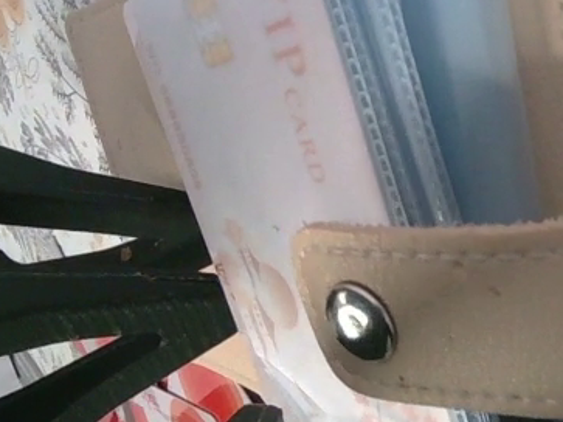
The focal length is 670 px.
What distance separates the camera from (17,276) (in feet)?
0.415

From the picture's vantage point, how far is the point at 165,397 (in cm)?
26.4

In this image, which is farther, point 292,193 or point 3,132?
point 3,132

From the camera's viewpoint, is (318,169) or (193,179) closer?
(318,169)

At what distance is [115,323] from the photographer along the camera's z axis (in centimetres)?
13.1

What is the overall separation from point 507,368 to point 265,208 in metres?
0.054

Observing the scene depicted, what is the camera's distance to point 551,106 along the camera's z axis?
68mm

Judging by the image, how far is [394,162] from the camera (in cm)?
8.0

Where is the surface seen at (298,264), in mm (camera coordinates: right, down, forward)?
(2, 6, 80)

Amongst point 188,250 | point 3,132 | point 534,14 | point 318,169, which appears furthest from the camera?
point 3,132

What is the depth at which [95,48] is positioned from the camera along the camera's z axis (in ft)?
0.594

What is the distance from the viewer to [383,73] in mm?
79

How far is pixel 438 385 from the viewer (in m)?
0.070

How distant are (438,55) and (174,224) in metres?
0.090

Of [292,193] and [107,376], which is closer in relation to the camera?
[292,193]

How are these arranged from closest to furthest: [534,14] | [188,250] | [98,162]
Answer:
[534,14] < [188,250] < [98,162]

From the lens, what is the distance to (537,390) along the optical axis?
2.49 inches

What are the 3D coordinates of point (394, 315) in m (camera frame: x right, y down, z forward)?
(0.012, 0.011, 0.070)

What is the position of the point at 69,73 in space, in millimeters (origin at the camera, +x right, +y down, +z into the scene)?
(-70, -47, 237)

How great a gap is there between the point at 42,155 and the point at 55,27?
0.095 m

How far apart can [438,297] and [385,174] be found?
20mm

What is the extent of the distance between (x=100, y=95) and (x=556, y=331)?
6.09 inches
